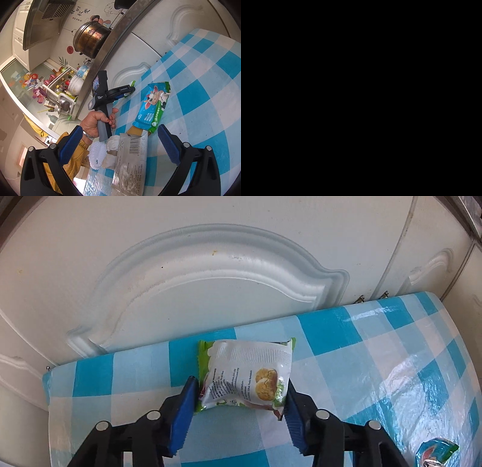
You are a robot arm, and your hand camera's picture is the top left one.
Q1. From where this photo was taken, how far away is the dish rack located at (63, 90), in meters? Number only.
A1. 0.664

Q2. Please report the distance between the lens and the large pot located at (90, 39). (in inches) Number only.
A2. 17.7

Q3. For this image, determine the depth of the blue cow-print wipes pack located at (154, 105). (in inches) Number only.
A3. 7.4

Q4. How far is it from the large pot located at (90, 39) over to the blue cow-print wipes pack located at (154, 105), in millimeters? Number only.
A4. 523

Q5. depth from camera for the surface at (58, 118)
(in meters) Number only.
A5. 0.764

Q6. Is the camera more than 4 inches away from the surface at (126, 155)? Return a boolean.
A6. True

